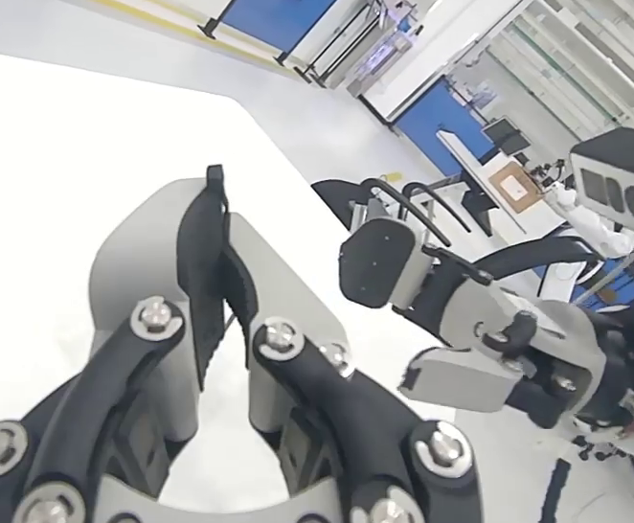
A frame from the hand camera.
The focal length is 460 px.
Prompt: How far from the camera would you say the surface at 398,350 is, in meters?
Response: 0.65 m

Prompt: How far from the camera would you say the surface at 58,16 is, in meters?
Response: 1.80 m

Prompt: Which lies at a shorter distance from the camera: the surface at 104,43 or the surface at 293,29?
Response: the surface at 104,43

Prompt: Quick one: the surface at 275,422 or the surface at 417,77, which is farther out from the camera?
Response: the surface at 417,77

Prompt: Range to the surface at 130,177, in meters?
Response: 0.42 m

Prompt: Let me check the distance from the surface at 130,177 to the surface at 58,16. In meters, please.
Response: 1.98 m

